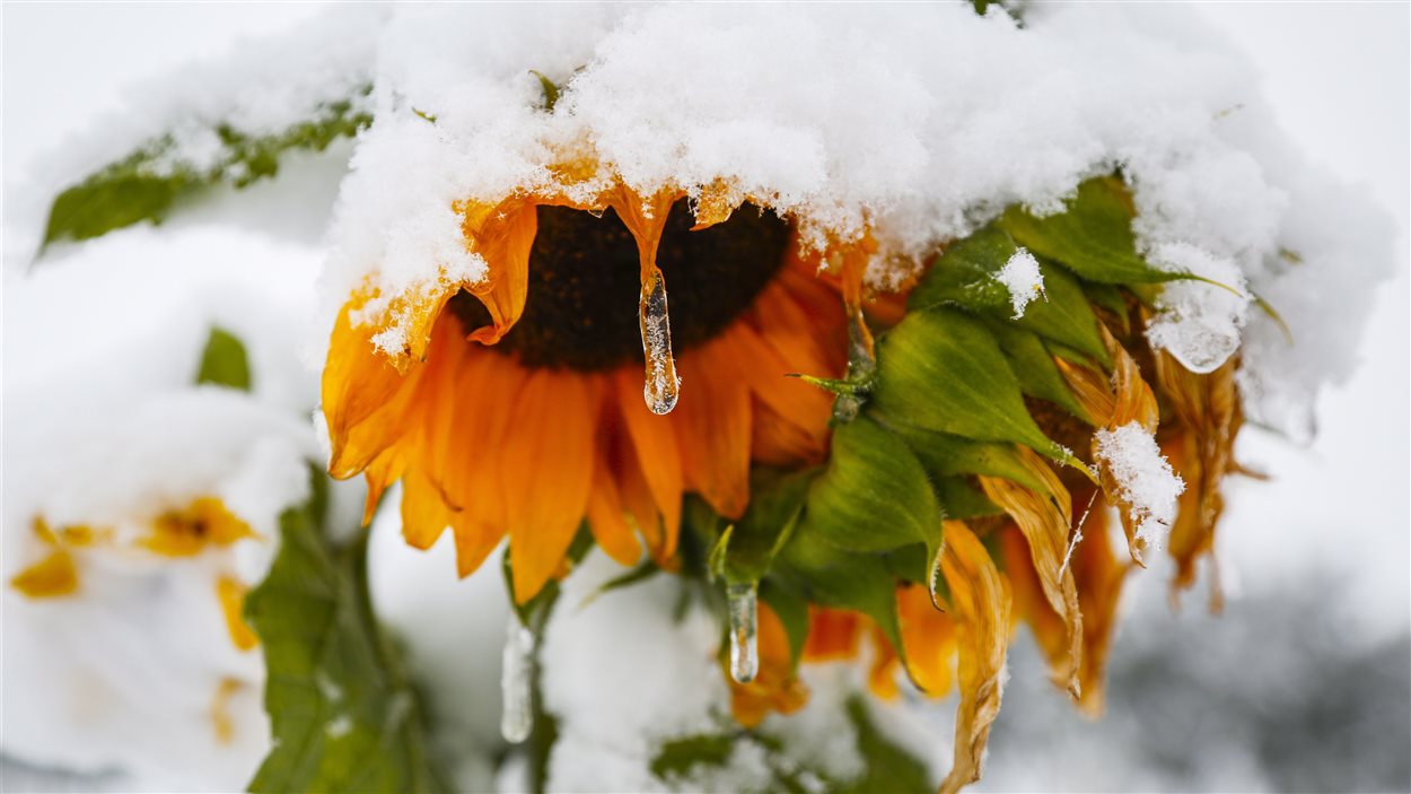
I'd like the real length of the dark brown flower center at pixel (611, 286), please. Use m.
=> 0.065 m
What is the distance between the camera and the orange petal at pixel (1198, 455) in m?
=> 0.328 m
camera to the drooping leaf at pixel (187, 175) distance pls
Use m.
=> 0.320 m
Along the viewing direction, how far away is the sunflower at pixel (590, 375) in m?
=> 0.354 m
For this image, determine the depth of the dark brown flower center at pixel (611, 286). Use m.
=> 0.338 m
